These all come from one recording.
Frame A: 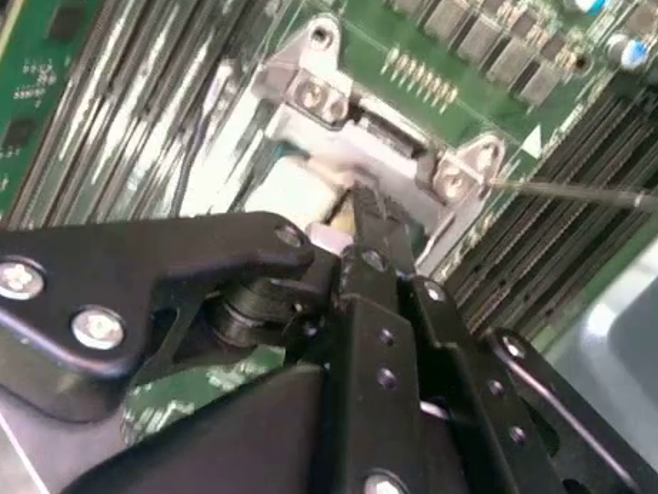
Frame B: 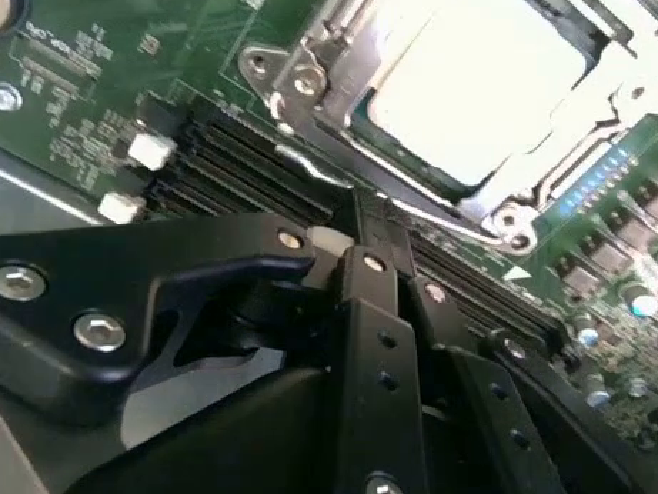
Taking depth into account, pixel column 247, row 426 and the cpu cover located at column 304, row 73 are 9.7 cm apart.
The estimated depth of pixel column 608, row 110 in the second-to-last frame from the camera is 15.3 cm.
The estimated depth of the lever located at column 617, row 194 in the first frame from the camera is 16.6 cm.
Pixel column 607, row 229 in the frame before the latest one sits 17.1 cm from the camera.
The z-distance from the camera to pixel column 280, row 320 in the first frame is 11.1 cm.
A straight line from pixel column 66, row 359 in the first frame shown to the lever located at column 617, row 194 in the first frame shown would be 15.6 cm long.
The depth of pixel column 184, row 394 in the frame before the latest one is 19.7 cm.
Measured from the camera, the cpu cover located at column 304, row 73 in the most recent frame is 14.2 cm away.
